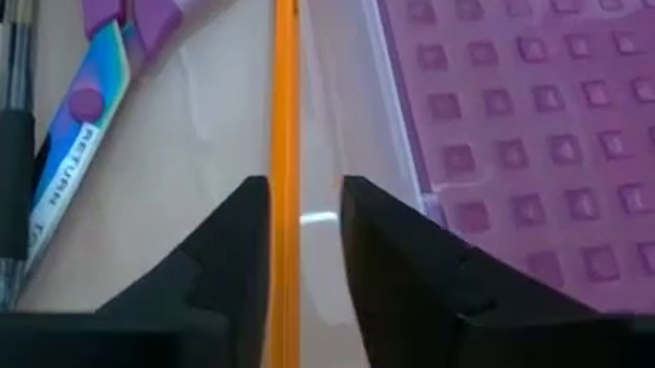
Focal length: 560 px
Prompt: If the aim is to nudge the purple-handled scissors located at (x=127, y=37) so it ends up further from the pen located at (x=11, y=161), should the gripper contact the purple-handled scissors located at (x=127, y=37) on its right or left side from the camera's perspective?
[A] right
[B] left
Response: [B]

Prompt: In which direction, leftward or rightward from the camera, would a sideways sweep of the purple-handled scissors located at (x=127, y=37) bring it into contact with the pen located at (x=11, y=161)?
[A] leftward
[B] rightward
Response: [A]

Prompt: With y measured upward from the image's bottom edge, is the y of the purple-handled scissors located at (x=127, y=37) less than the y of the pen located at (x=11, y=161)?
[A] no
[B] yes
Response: [A]

